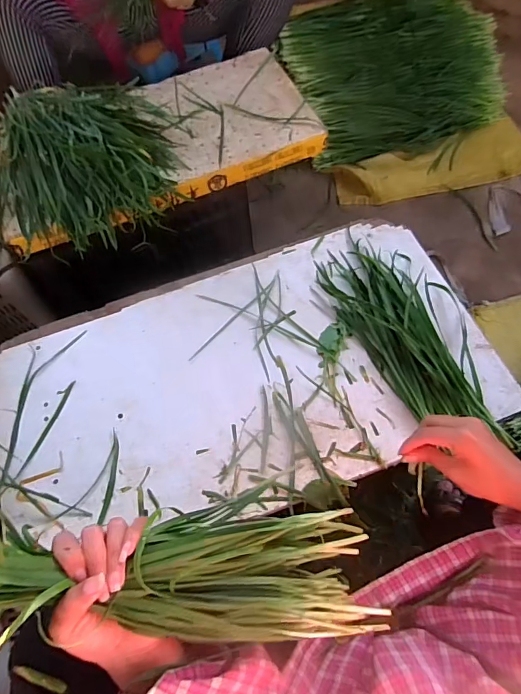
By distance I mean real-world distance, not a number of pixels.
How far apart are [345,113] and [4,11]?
2.604 ft

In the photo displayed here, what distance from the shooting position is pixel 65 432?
613 mm

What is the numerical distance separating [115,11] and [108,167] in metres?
0.469

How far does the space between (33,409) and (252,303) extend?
1.176ft

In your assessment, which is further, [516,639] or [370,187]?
[370,187]

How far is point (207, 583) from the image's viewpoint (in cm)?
31.0

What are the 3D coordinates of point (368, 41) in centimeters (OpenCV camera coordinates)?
(29.2, -82.7, 118.0)

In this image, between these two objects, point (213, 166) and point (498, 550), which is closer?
point (498, 550)

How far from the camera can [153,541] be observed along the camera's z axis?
1.030 ft

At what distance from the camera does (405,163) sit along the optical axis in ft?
3.795

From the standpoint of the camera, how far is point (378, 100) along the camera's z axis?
1.148 meters

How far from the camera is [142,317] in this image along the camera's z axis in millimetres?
694

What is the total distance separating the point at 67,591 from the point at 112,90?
93.6 centimetres

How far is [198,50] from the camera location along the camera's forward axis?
1.301m

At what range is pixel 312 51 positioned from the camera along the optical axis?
117.5 centimetres

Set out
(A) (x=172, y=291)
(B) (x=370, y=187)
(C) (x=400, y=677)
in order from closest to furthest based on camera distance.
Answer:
(C) (x=400, y=677)
(A) (x=172, y=291)
(B) (x=370, y=187)

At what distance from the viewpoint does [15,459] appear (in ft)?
1.934

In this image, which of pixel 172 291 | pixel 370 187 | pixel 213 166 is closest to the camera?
pixel 172 291

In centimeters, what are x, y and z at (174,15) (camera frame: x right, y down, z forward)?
(-20.3, -78.0, 102.6)

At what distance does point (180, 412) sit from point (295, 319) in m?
0.225

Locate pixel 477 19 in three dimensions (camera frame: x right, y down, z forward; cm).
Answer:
(58.4, -88.5, 117.9)

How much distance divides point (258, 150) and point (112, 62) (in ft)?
1.759

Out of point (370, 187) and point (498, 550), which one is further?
point (370, 187)
